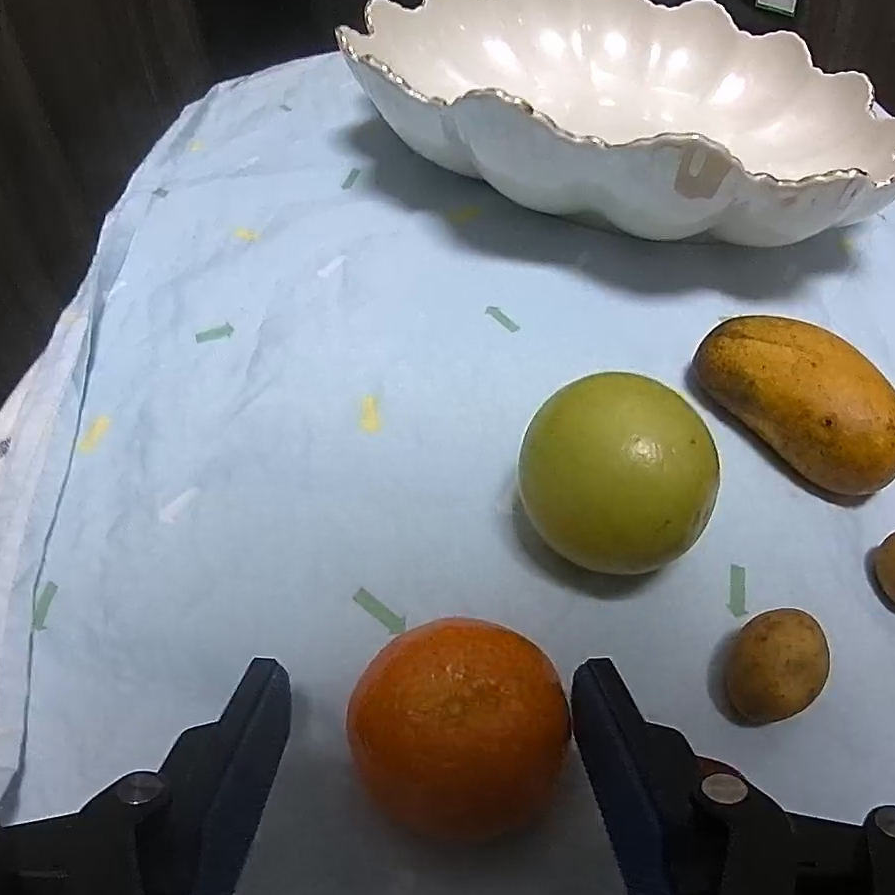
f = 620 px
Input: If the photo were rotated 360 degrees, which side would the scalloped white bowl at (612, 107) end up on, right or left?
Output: Right.
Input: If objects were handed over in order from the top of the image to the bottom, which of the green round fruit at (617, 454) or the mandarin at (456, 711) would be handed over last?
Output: The mandarin.
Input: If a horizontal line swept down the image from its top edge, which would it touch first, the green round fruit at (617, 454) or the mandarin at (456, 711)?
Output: The green round fruit.
